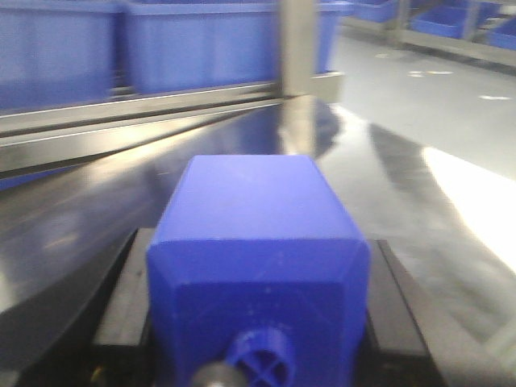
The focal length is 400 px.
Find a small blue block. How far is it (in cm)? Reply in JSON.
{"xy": [259, 254], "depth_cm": 7.5}
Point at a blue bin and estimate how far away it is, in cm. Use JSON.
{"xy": [56, 43], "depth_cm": 59.1}
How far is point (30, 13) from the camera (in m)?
0.56
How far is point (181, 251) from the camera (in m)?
0.07
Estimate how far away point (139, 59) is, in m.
0.66
